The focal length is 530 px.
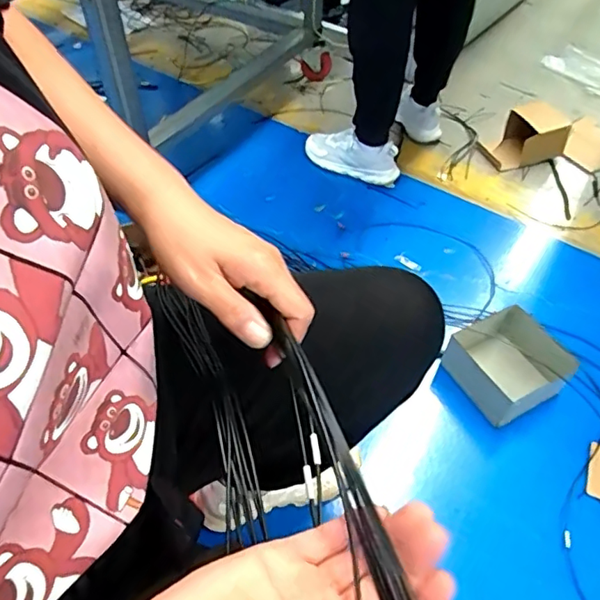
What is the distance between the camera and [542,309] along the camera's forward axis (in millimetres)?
1081

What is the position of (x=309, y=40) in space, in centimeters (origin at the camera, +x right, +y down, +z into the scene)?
(2.5, -70.5, 144.9)

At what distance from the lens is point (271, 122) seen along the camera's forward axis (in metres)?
1.432

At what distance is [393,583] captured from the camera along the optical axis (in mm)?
269

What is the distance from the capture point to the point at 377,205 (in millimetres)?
1259

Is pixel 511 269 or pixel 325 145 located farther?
pixel 325 145

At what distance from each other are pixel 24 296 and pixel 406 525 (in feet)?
0.691

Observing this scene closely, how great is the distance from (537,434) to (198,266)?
0.753m

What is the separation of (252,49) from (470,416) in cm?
124.8

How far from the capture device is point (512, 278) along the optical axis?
111.6 cm

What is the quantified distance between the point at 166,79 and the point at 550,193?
42.70 inches

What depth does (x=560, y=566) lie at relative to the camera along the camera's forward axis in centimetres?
75.9

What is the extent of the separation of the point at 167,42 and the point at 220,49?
0.180m

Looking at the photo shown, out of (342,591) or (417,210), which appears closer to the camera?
(342,591)

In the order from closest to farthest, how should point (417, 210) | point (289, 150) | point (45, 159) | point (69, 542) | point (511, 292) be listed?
point (45, 159), point (69, 542), point (511, 292), point (417, 210), point (289, 150)

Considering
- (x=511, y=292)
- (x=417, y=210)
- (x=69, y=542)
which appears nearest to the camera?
(x=69, y=542)

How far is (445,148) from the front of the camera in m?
1.404

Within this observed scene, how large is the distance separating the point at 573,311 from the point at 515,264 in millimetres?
149

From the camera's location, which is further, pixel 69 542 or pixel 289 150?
pixel 289 150

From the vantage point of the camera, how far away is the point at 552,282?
111.7 cm

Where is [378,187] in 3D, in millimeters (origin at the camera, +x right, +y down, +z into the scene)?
(186, -266, 1267)

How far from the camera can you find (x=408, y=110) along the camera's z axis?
135.0 centimetres

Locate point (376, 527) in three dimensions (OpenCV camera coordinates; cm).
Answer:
(3.9, 11.8, 27.7)
